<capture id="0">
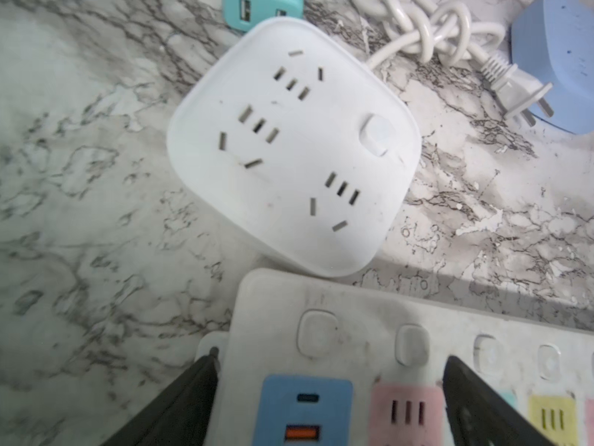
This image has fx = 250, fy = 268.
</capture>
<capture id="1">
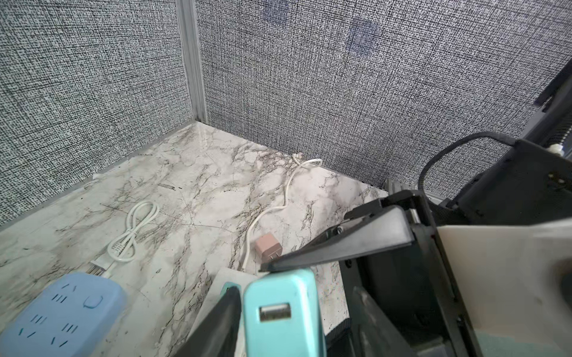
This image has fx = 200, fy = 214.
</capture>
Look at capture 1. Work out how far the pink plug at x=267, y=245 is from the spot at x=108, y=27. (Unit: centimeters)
Approx. 55.4 centimetres.
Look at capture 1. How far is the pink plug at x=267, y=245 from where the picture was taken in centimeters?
Approx. 38.6 centimetres.
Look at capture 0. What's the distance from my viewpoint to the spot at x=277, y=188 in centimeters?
Approx. 10.3 centimetres.
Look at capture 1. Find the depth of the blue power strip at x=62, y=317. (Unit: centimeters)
Approx. 25.5 centimetres.
